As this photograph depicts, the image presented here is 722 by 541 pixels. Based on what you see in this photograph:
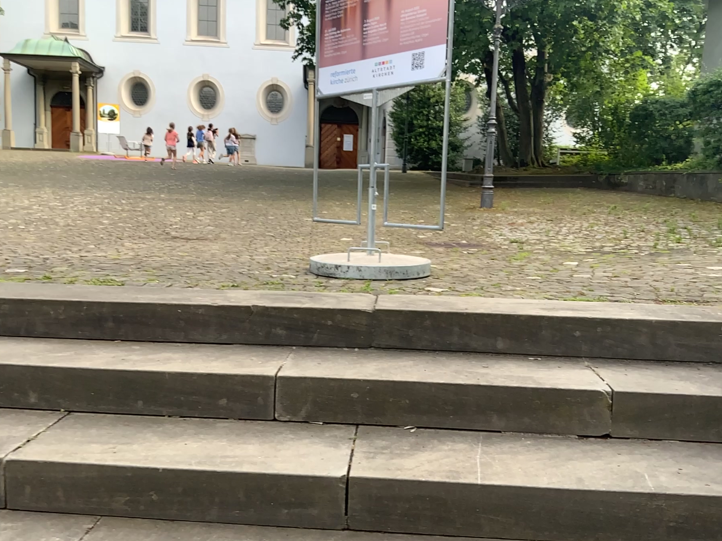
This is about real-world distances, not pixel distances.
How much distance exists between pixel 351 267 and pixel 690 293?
148cm

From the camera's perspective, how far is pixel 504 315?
234 centimetres

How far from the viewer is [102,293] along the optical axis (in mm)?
2421

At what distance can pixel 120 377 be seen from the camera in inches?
78.5

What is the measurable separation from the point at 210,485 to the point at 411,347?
2.61 feet

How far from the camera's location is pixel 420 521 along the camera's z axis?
1.63 meters

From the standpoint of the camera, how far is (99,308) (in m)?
2.35

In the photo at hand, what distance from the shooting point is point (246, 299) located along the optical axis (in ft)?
7.86

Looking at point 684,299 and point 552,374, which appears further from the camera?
point 684,299

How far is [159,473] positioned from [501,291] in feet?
5.15

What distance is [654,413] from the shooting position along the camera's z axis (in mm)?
1869

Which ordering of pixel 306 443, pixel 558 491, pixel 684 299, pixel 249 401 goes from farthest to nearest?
pixel 684 299 → pixel 249 401 → pixel 306 443 → pixel 558 491

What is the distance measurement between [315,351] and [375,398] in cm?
29

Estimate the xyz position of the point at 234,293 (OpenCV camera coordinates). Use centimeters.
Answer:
(-49, 9, 247)

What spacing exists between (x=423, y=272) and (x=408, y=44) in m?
1.10

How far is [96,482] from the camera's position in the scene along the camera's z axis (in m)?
1.66

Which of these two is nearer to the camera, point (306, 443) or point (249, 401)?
point (306, 443)

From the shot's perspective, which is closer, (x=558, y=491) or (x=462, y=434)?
(x=558, y=491)

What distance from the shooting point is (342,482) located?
1624 millimetres

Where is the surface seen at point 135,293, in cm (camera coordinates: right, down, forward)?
(-86, 9, 244)

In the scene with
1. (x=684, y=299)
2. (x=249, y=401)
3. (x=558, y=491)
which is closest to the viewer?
(x=558, y=491)

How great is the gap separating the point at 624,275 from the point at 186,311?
210cm

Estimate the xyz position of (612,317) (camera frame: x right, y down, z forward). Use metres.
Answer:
(0.91, 0.17, 2.33)
